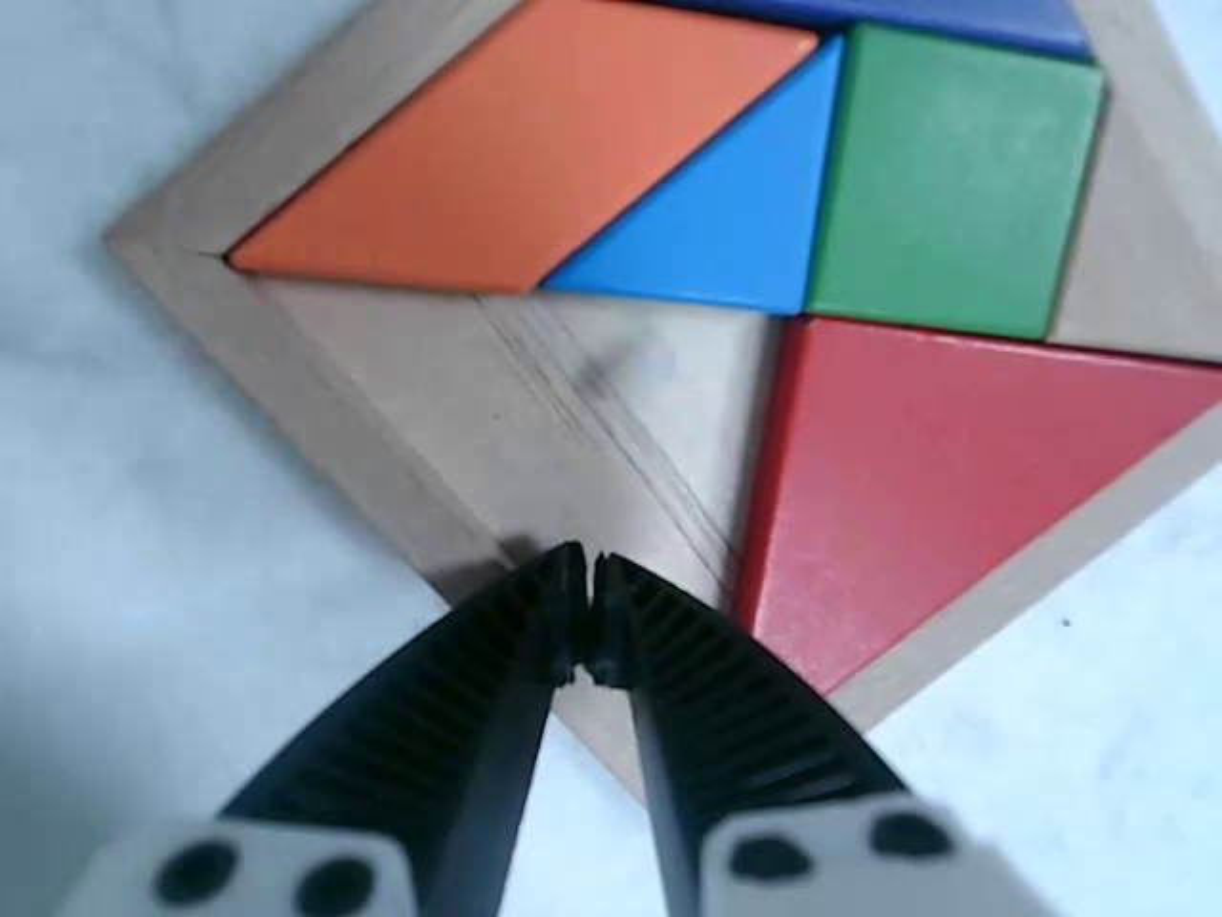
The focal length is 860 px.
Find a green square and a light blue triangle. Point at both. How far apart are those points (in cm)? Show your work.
Green square: pixel (961, 148), depth ≈ 12.1 cm
Light blue triangle: pixel (722, 234), depth ≈ 11.8 cm
Offset across the image ≈ 3.6 cm
Depth offset = 12.1 - 11.8 = 0.3 cm
Distance = √(offset across the image² + depth offset²) = √(3.6² + 0.3²) = 3.6 cm
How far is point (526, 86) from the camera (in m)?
0.109
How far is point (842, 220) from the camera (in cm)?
12.0
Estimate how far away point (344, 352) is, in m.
0.115
